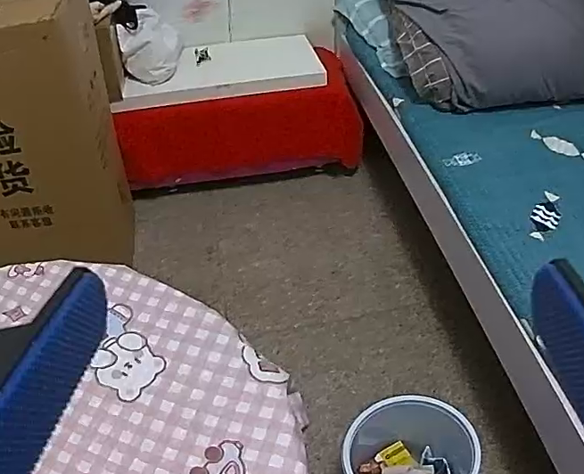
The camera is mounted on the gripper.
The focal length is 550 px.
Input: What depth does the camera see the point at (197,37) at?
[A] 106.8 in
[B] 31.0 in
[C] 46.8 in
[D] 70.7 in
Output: D
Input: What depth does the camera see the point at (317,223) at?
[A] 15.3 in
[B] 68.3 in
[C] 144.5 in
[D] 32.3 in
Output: B
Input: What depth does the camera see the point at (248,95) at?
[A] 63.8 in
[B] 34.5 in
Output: A
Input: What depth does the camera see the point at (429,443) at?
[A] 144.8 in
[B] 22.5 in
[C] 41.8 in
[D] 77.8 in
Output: C
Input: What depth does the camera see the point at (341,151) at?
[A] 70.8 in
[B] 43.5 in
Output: A
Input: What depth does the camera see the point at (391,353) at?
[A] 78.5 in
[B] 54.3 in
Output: B
